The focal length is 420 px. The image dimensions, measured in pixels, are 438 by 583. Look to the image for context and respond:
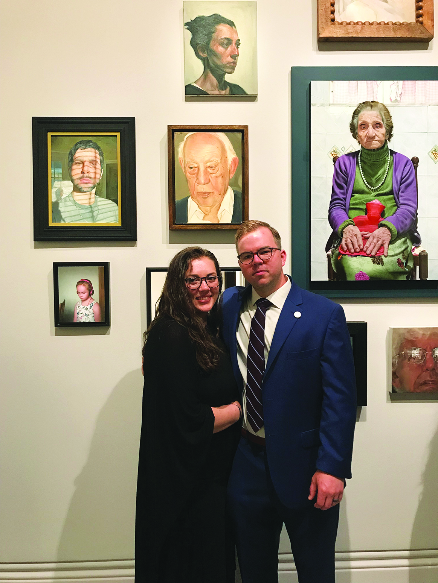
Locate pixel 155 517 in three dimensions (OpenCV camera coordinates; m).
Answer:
(-0.22, 0.77, 1.43)

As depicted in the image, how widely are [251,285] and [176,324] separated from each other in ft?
1.16

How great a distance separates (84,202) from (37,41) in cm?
74

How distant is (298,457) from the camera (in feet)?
4.66

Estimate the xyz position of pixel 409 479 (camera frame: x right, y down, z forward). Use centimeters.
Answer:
(90, 88, 197)

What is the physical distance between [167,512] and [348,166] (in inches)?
62.6

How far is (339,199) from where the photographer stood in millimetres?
1896

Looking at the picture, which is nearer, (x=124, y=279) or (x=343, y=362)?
(x=343, y=362)

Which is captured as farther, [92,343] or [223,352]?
[92,343]

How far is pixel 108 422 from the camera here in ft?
6.35

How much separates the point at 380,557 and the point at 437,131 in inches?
78.5

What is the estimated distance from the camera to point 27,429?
1.93 meters

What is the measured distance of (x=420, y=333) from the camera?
6.33 ft

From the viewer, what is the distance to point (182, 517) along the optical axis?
57.3 inches

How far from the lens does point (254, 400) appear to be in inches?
57.7

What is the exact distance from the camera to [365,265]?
6.26ft

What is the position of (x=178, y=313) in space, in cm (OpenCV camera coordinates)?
(-14, 8, 144)

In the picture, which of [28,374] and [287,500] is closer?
[287,500]

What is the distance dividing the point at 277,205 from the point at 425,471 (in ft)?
4.68

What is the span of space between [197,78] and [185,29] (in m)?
0.21

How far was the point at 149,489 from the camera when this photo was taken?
1432 millimetres
